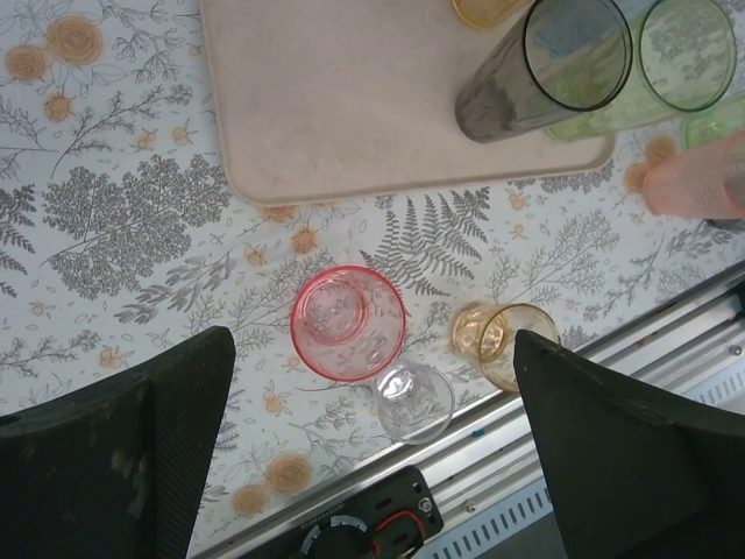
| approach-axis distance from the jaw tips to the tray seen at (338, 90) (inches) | 12 |
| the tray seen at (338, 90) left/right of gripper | left |
